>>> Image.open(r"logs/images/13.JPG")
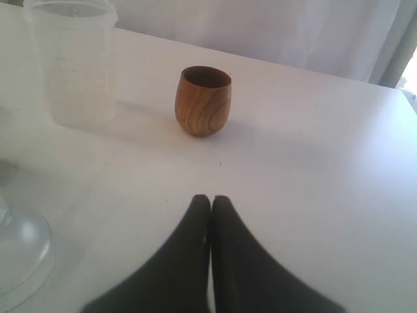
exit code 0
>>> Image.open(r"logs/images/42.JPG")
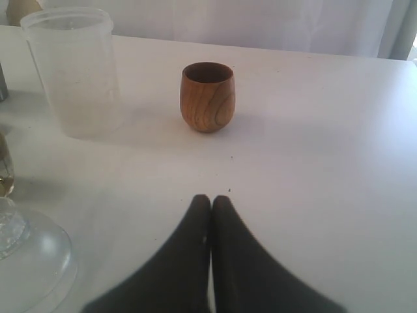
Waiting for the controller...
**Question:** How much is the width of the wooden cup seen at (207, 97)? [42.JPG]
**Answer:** Roughly 7.3 centimetres.

